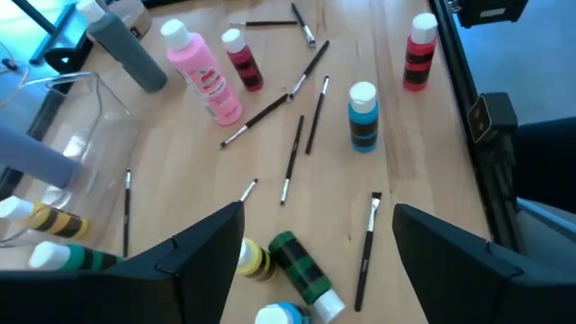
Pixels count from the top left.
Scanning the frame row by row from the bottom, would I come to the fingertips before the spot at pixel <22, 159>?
yes
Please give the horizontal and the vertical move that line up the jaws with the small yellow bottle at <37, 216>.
left by 32.9 cm, down by 12.9 cm
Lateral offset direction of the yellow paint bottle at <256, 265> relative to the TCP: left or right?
left
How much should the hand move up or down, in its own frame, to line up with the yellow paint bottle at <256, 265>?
down by 13.1 cm
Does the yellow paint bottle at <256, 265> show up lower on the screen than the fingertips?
yes
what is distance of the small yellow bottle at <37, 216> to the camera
about 36.2 cm
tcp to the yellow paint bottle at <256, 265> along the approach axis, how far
about 13.2 cm
